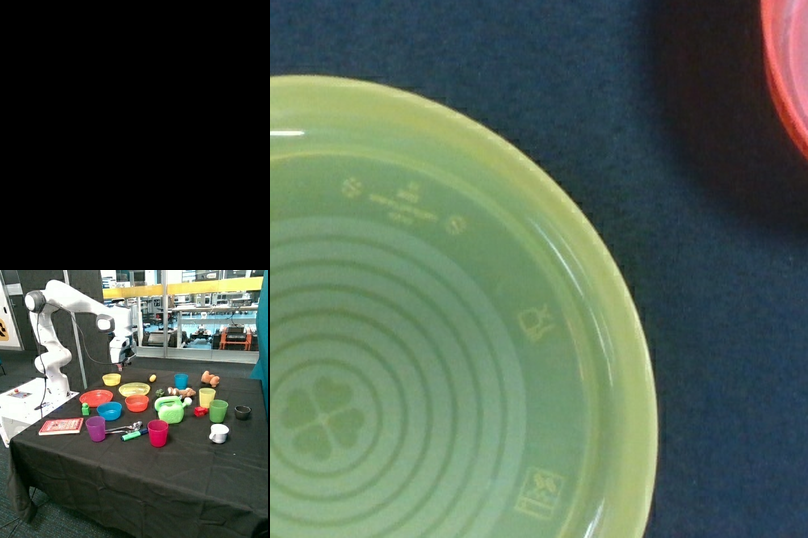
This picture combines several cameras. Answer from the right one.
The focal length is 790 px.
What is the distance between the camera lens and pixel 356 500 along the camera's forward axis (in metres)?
0.23

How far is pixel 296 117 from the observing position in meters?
0.21

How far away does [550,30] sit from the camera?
8.89 inches

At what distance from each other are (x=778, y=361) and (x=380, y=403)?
0.11 meters

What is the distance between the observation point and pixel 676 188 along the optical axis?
225mm

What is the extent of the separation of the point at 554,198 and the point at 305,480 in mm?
105

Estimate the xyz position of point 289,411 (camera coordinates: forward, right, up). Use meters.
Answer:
(0.226, -0.069, -0.039)

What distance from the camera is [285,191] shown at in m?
0.22

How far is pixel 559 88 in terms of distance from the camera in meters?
0.23

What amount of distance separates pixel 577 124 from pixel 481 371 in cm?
7.5

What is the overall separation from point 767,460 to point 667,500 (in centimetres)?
3.0

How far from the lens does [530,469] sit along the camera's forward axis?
0.730 feet

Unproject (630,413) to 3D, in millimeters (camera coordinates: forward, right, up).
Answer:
(211, 24, -38)

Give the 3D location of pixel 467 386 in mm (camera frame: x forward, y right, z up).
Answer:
(224, -20, -33)

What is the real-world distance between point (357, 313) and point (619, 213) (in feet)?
0.26

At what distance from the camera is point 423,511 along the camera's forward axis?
0.23m

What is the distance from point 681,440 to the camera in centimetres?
22.6
